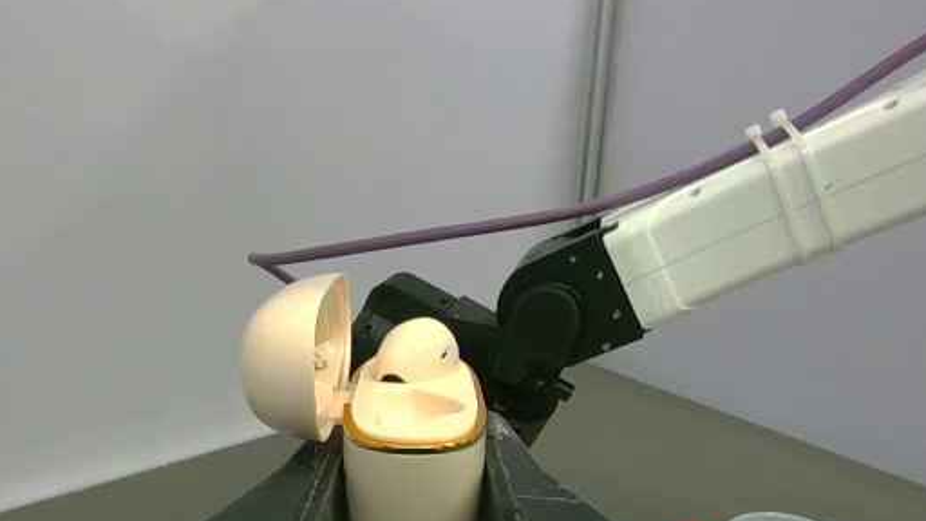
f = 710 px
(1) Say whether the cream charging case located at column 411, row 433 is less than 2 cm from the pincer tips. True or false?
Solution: False.
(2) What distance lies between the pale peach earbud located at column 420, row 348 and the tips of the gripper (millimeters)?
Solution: 26 mm.
